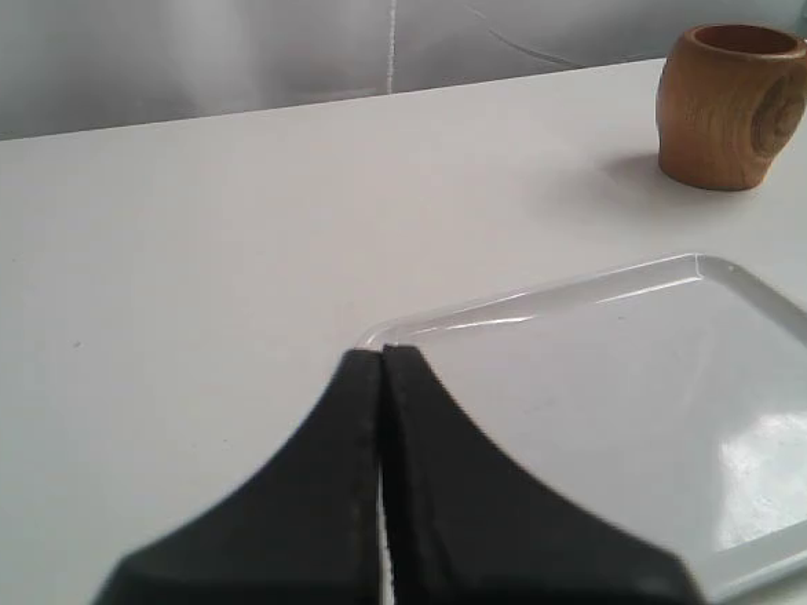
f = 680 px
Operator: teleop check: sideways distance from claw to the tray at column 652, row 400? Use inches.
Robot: 5.2 inches right
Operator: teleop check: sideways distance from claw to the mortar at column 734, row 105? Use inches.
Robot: 9.1 inches right
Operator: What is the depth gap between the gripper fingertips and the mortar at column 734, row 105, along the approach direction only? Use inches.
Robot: 13.6 inches
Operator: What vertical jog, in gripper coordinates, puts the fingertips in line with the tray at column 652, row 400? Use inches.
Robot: 4.5 inches down
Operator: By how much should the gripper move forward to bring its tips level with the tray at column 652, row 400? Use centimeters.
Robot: 17.9 centimeters
